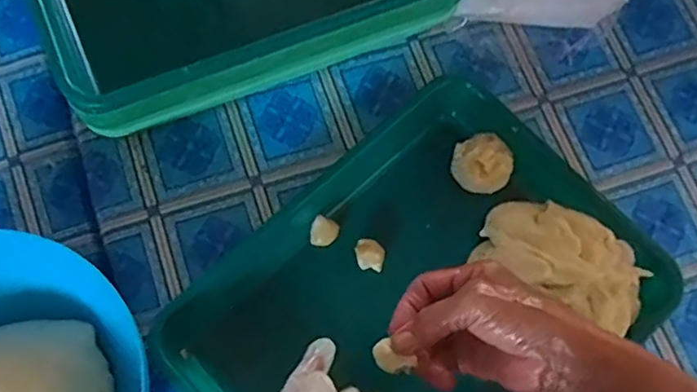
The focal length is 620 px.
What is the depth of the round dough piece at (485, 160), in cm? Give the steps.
Edges: (450, 163), (514, 163)
True size ≈ 5.6 cm
Size in pixels = 514 - 450 = 64 px
Depth = focal length · true size / size in pixels = 620 · 5.6 / 64 = 54.2 cm
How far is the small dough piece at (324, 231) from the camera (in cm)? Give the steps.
Edges: (322, 214), (322, 247)
True size ≈ 2.9 cm
Size in pixels = 247 - 214 = 33 px
Depth = focal length · true size / size in pixels = 620 · 2.9 / 33 = 54.5 cm
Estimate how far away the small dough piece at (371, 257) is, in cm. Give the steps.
Edges: (370, 238), (370, 270)
True size ≈ 2.7 cm
Size in pixels = 270 - 238 = 32 px
Depth = focal length · true size / size in pixels = 620 · 2.7 / 32 = 52.3 cm
